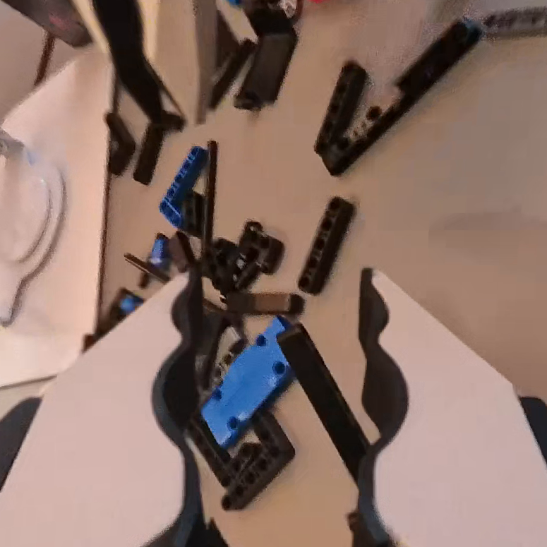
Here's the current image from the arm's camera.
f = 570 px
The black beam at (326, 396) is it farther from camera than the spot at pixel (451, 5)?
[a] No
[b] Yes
a
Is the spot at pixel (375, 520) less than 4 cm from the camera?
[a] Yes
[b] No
b
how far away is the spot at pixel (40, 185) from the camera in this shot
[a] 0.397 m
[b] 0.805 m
a
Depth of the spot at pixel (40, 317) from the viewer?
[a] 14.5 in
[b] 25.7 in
a
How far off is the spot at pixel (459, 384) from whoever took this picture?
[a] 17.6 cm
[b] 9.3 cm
b
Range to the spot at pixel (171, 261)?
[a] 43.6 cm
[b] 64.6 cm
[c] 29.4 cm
c
